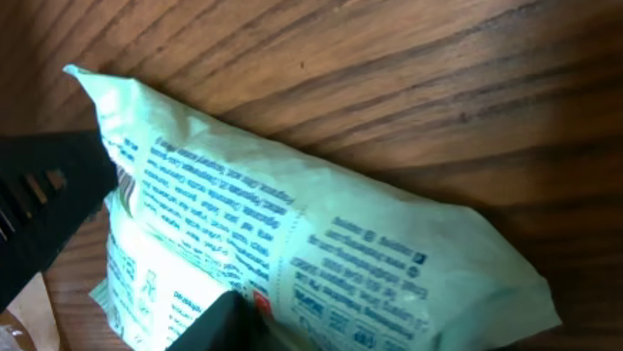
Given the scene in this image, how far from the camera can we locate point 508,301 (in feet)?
0.233

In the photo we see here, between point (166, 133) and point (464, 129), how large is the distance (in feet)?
0.225

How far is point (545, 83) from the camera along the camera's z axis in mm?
72

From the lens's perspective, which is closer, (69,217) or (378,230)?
(378,230)

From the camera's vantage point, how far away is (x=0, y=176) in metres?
0.119

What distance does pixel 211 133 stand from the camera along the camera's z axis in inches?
4.29

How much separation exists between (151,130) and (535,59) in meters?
0.086

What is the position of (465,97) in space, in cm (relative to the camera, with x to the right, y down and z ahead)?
(2.7, -1.4, 8.0)

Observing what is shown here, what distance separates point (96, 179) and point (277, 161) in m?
0.062

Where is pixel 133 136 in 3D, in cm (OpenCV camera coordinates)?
(-4.4, -1.0, 11.8)

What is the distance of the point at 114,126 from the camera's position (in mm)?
122

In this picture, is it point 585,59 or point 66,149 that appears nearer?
point 585,59

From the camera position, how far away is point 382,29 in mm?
85

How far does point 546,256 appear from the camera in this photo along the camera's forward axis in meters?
0.080

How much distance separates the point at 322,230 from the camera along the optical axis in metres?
0.085

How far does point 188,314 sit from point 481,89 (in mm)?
84

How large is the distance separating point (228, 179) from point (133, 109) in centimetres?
3.8

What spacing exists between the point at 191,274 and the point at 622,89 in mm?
95

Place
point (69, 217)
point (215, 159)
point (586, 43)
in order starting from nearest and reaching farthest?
point (586, 43) < point (215, 159) < point (69, 217)

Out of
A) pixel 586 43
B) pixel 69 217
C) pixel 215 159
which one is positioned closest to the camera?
pixel 586 43

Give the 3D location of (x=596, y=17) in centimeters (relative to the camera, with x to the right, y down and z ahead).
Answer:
(4.3, -2.4, 6.5)

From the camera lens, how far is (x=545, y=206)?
0.254 ft

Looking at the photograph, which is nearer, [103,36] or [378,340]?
[378,340]
